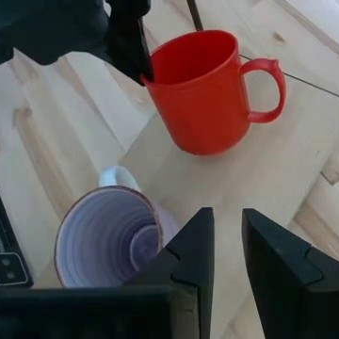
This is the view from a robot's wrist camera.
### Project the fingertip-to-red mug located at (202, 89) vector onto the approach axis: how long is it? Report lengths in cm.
14.8 cm.

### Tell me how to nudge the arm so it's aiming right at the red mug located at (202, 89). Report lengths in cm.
Left 1.4 cm, up 2.9 cm.

